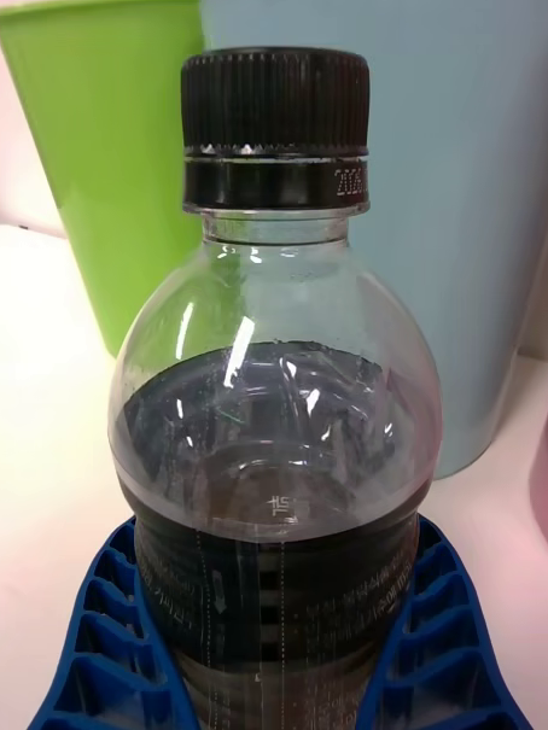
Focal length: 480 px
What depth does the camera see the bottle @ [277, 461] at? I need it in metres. Roughly 0.080 metres from the viewpoint.
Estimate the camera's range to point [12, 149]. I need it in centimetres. Approximately 59.4 centimetres.
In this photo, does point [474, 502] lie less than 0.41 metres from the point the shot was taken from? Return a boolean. True
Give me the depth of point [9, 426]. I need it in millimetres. Approximately 317 millimetres.
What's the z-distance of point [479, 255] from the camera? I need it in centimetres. The depth is 17.8 centimetres.
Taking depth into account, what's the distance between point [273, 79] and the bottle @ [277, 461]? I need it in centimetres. 6.0 centimetres
